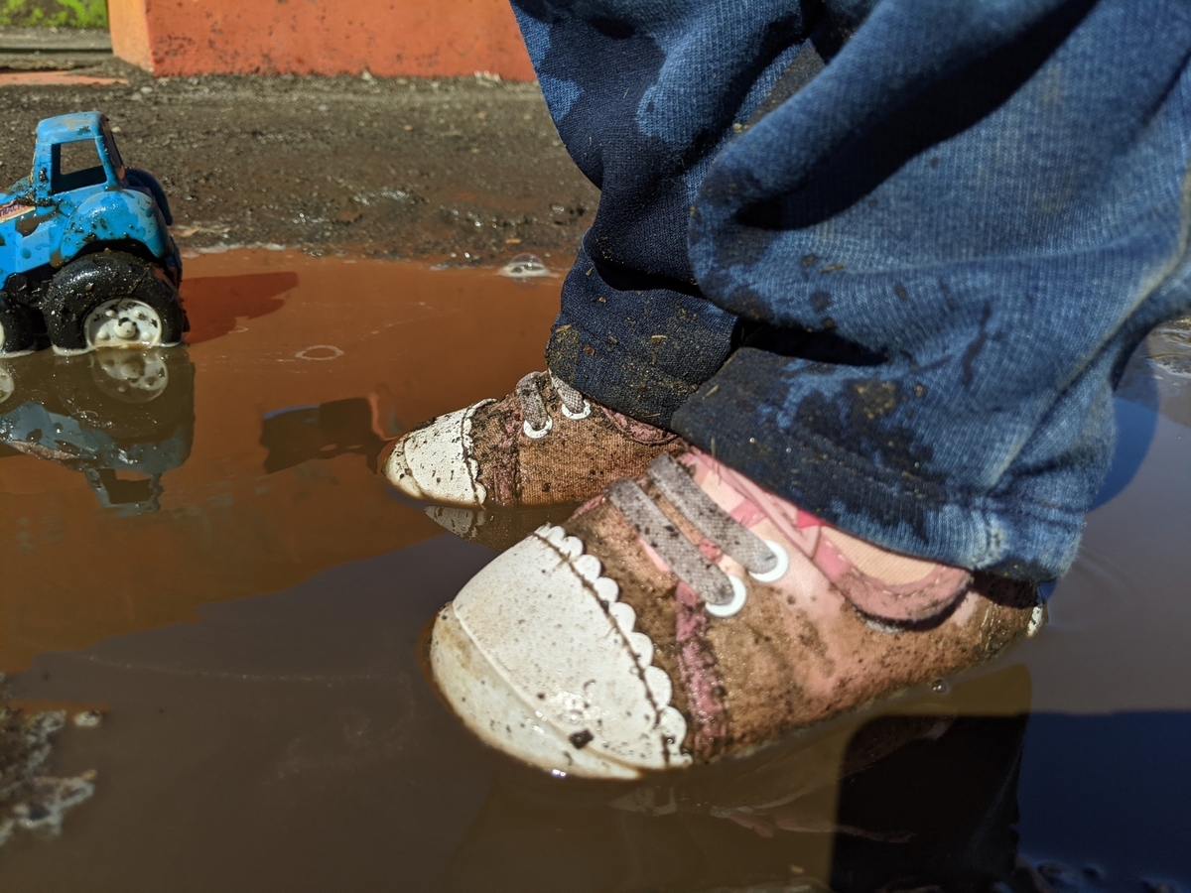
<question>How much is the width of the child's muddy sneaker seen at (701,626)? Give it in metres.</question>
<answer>About 0.063 metres.</answer>
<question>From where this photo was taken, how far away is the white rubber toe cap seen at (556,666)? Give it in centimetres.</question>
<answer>About 27.7 centimetres.</answer>
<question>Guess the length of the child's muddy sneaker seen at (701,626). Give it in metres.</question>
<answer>About 0.125 metres.</answer>
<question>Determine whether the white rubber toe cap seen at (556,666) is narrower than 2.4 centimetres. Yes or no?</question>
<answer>No.</answer>
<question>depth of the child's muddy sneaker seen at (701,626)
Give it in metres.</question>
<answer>About 0.282 metres.</answer>
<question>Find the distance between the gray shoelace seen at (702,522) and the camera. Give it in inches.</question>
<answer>About 11.4 inches.</answer>
